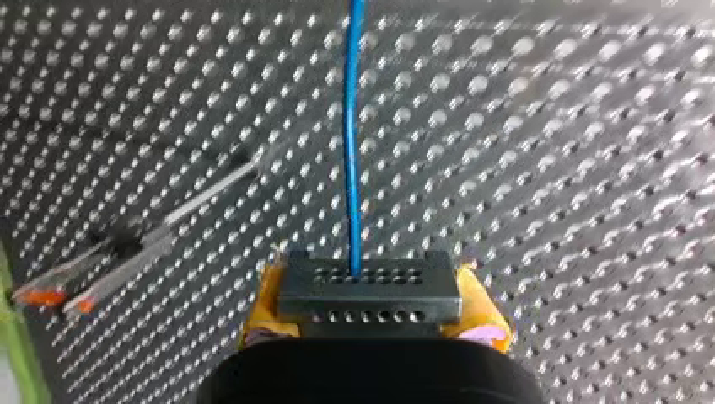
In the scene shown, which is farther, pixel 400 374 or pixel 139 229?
pixel 139 229

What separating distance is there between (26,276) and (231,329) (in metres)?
0.205

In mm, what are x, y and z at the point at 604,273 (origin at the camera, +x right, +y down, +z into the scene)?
(140, 33, 293)

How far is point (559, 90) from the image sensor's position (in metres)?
0.257

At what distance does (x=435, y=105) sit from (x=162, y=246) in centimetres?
15.8

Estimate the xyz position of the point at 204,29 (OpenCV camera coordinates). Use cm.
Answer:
(-9.1, -11.0, 30.0)

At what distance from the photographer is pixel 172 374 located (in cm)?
45.2

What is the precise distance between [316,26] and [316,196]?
103 millimetres

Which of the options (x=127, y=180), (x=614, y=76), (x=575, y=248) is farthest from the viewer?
(x=127, y=180)

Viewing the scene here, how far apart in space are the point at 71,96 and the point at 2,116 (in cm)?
7.4

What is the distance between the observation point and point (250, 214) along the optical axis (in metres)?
0.349

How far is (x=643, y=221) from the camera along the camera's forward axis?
0.899ft

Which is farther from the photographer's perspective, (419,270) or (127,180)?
(127,180)

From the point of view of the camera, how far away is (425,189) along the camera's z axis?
11.88 inches

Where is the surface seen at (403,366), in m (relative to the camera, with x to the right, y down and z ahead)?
(0.007, 0.023, 0.077)

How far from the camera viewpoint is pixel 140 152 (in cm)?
35.4

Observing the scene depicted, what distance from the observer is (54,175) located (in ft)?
1.285

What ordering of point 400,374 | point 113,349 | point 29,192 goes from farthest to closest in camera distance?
point 113,349 > point 29,192 > point 400,374

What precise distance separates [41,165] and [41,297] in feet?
0.791

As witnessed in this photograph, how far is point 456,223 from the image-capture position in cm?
30.6

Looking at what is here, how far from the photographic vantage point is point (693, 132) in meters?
0.247

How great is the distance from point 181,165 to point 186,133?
0.025 m

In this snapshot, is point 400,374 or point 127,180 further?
point 127,180
